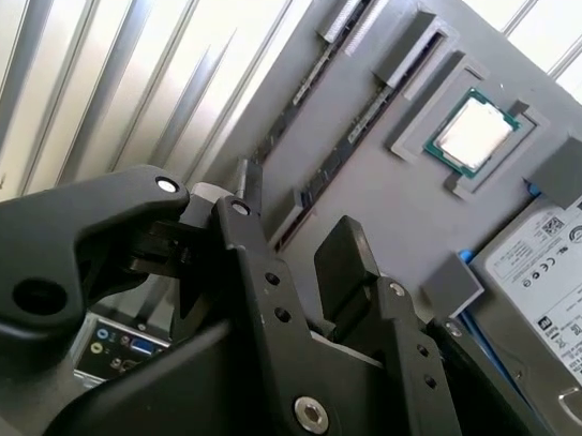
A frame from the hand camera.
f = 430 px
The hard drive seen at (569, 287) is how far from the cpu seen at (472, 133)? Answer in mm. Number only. 91
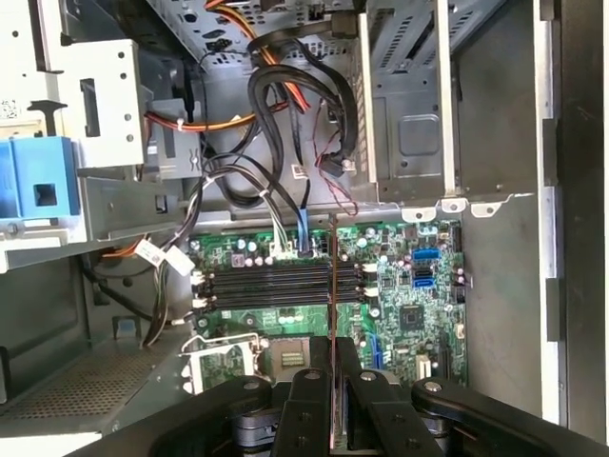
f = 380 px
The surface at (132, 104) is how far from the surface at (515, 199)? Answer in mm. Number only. 238
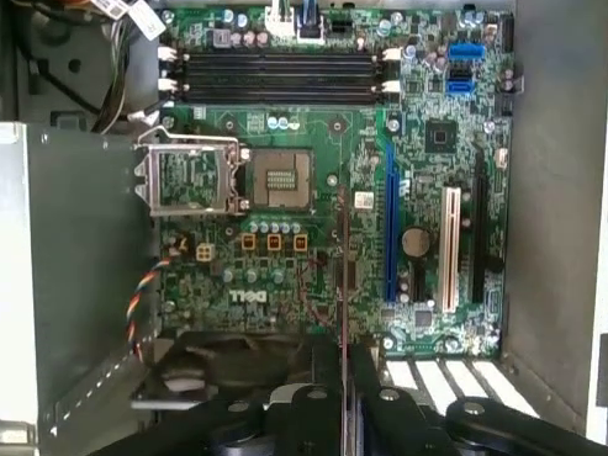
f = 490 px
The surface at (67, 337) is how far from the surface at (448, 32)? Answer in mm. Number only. 297
